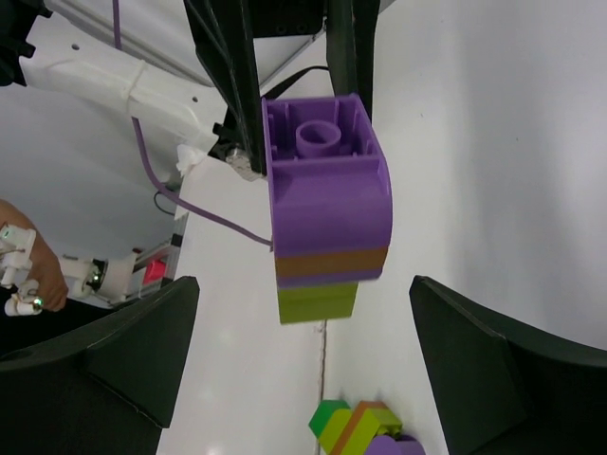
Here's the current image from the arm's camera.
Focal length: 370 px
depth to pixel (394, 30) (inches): 20.6
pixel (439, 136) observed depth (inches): 15.7
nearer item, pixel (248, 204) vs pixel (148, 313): pixel (148, 313)
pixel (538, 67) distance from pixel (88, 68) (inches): 17.0
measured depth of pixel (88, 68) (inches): 14.7
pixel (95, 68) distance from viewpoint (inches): 14.8
